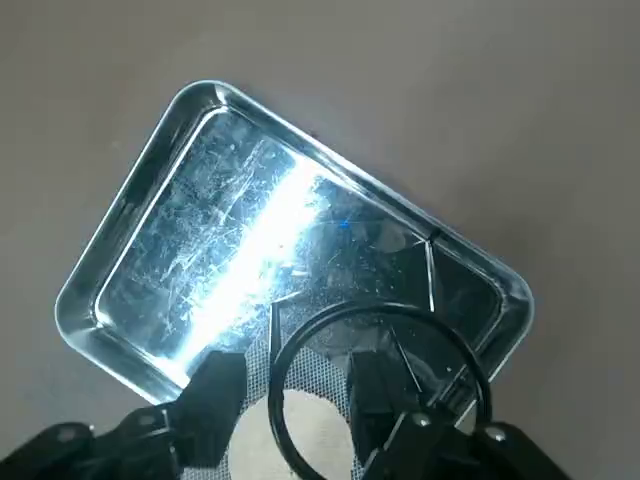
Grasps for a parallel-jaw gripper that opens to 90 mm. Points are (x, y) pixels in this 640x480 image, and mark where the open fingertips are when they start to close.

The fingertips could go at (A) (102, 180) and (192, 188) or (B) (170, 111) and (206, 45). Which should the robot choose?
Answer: A

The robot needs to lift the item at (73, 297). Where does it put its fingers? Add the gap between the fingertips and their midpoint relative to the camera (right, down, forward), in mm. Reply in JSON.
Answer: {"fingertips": [[283, 168], [321, 112]], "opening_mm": 44, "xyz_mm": [-14, -68, 254]}

